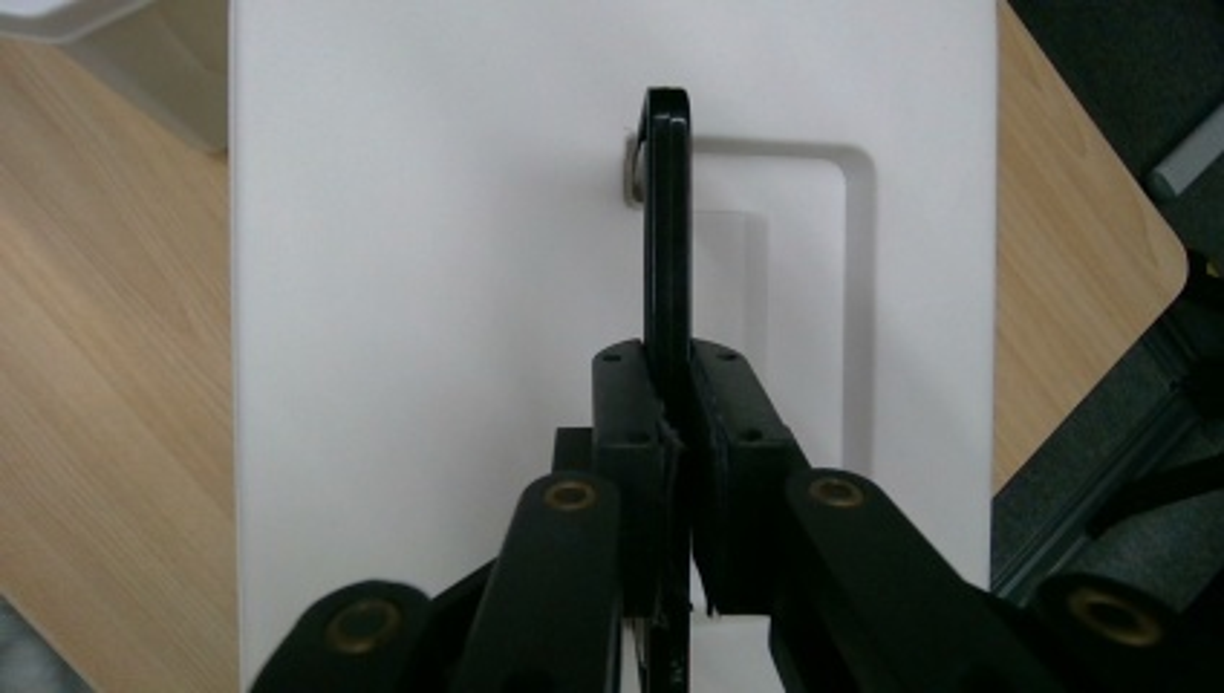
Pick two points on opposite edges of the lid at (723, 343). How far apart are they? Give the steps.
Physical span ≈ 16.5 cm
Opposite edges: (235, 343), (991, 343)
Span in the image = 991 - 235 = 756 px
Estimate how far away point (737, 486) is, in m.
0.073
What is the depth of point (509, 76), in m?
0.117
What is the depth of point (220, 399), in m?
0.282
